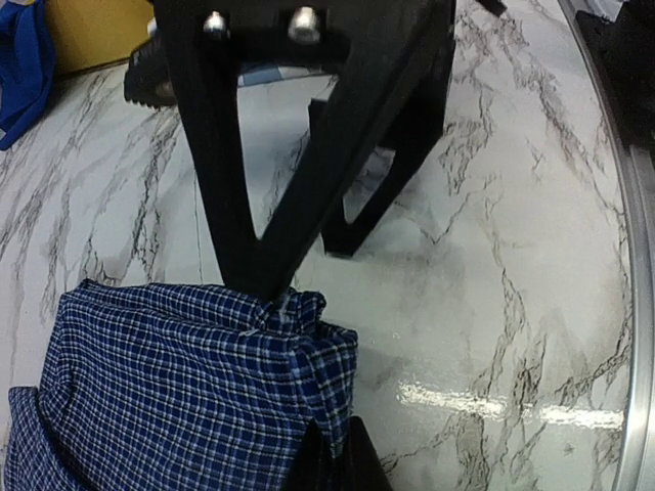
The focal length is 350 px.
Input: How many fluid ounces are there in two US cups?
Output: There are 16 US fluid ounces in two US cups.
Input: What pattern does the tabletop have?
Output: Marble-like veins
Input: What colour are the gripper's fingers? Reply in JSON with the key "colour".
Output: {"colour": "black"}
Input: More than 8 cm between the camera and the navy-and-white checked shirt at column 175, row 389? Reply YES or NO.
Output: YES
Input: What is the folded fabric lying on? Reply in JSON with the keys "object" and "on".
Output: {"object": "folded fabric", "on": "table"}
